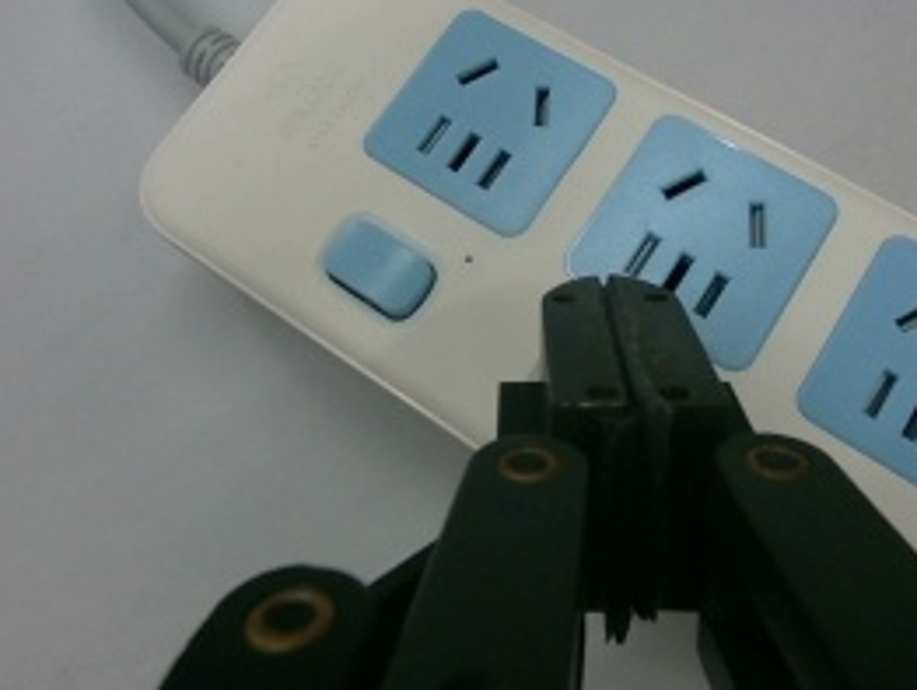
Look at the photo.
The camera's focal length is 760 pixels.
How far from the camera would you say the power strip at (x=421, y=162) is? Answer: Estimated at 132 mm.
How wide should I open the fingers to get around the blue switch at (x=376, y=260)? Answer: I'd put it at 11 mm.
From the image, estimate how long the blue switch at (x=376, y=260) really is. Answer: I make the blue switch at (x=376, y=260) about 19 mm.
